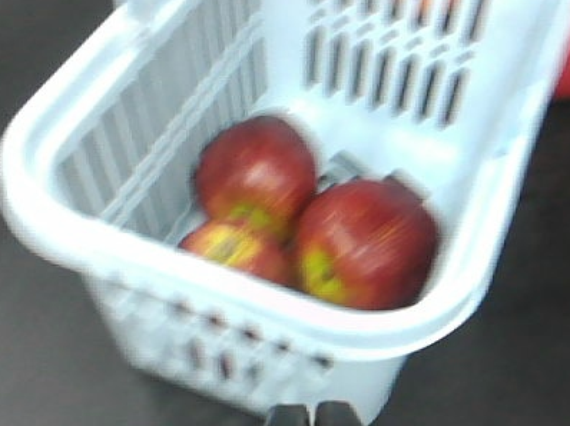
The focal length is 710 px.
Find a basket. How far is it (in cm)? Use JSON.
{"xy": [414, 69], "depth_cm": 44.8}
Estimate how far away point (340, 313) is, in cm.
24.7
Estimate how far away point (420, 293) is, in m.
0.37
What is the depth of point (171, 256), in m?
0.26
